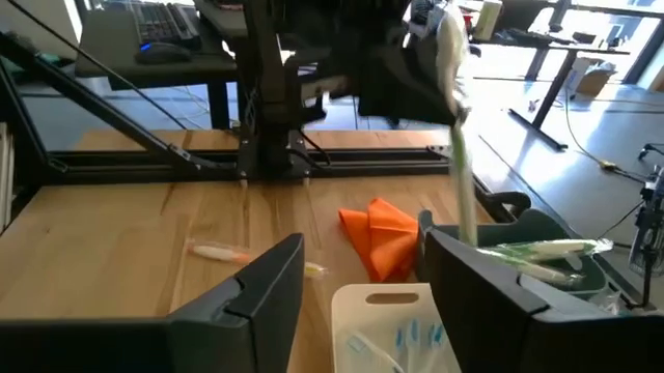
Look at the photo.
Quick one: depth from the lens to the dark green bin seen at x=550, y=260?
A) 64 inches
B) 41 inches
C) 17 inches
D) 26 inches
C) 17 inches
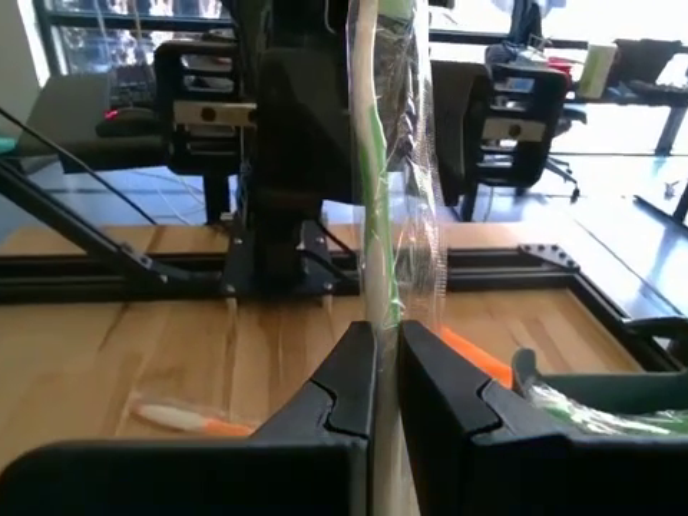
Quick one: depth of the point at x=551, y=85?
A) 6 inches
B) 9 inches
B) 9 inches
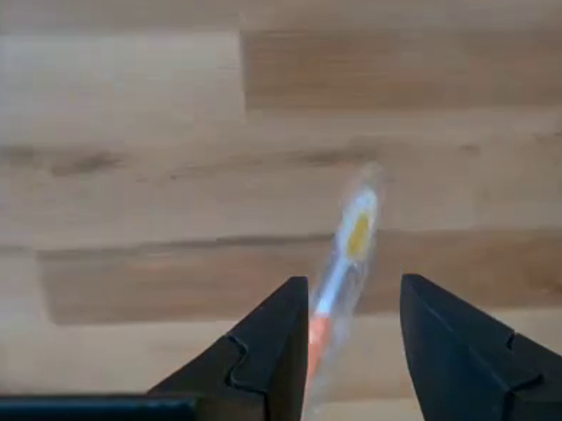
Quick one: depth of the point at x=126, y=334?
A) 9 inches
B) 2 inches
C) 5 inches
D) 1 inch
A) 9 inches
